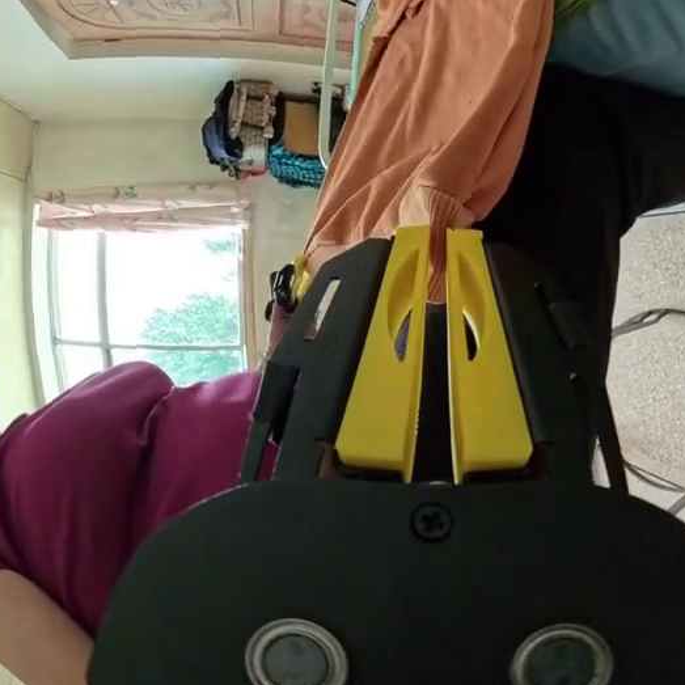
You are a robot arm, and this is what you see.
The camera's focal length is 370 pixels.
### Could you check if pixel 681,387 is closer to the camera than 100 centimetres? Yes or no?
Yes

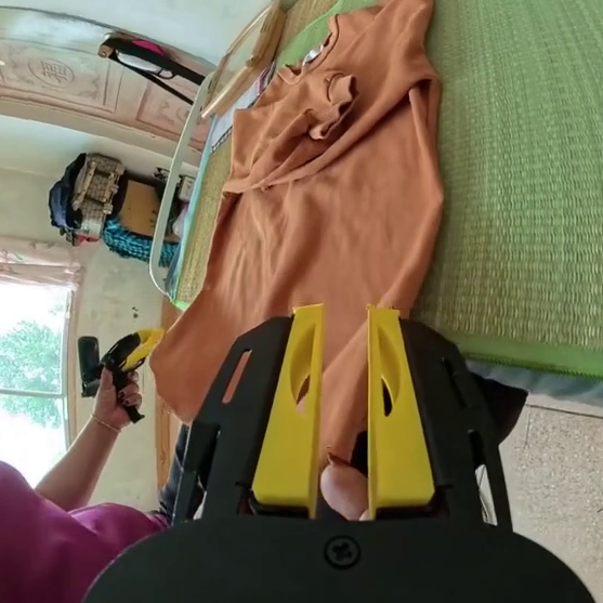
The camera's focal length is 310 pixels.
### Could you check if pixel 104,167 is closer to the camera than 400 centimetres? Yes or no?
Yes

